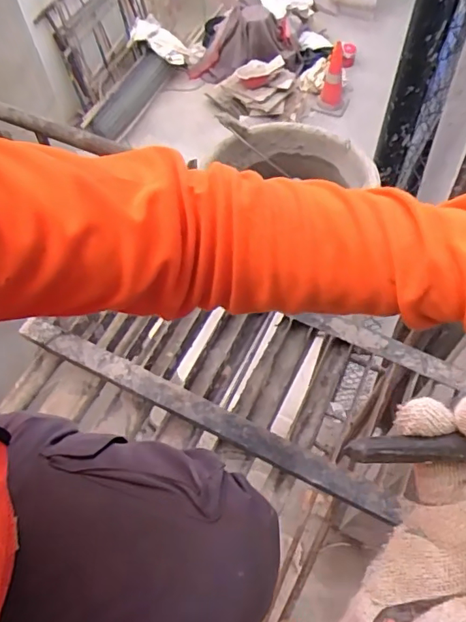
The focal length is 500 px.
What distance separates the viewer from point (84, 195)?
0.909ft

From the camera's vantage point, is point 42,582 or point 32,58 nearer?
point 42,582

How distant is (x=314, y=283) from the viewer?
1.008ft

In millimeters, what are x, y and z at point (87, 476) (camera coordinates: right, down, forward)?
(-128, 145, 436)

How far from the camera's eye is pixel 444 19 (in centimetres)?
106.8

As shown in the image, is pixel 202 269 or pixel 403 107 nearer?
pixel 202 269

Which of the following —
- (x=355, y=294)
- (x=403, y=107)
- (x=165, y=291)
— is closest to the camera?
(x=355, y=294)

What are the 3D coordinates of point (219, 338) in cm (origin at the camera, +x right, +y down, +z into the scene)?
(-2.3, 4.7, 87.3)

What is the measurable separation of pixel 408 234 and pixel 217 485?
0.253 metres

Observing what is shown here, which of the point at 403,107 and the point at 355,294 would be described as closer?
the point at 355,294

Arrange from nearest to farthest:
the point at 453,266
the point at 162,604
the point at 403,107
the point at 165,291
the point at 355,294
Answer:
the point at 453,266 → the point at 355,294 → the point at 165,291 → the point at 162,604 → the point at 403,107

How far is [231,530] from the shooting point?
0.387 m

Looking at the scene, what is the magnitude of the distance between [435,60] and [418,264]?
1.096 metres

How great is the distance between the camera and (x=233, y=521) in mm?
390

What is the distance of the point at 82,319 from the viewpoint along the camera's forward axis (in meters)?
0.866

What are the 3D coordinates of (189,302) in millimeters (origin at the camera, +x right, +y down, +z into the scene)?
(-31, -6, 352)

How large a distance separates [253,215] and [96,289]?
107 mm

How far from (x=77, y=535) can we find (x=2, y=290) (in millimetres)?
235

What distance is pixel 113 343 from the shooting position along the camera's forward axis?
859mm

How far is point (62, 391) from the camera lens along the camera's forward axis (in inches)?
32.70

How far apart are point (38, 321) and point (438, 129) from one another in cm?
105.6

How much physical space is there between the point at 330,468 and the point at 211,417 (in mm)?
192

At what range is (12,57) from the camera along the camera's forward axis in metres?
1.296
